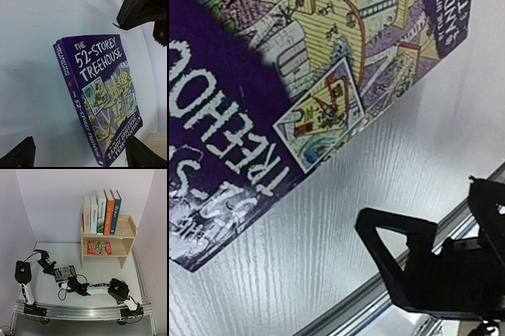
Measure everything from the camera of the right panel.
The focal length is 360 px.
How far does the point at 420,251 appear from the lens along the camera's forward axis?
0.829ft

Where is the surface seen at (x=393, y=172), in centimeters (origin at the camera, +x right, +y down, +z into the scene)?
(4.2, 0.3, 27.0)

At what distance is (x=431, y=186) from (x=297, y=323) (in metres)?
0.180

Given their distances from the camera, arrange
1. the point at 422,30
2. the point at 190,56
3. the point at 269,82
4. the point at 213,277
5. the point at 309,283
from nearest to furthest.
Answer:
the point at 190,56 → the point at 269,82 → the point at 422,30 → the point at 213,277 → the point at 309,283

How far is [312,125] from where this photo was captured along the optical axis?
0.141 m

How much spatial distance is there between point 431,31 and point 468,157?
0.820 ft

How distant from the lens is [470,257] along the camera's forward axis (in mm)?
235

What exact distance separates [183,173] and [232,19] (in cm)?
5.0

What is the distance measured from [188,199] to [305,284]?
0.177 m

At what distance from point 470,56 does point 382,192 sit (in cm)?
12.7

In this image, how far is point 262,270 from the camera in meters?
0.216

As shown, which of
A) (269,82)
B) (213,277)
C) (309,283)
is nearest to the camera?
(269,82)

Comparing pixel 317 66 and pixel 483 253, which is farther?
pixel 483 253

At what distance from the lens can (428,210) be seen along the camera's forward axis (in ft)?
1.272

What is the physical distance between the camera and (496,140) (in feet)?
1.469

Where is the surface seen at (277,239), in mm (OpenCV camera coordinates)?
(-35, 42, 209)

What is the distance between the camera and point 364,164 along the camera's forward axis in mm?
233

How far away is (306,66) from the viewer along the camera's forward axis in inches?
4.78

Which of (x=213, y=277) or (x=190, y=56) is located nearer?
(x=190, y=56)

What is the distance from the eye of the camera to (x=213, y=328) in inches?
8.50

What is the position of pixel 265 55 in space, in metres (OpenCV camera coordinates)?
(-0.021, -0.034, 0.105)

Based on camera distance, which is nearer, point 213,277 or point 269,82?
point 269,82

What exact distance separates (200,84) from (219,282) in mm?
135
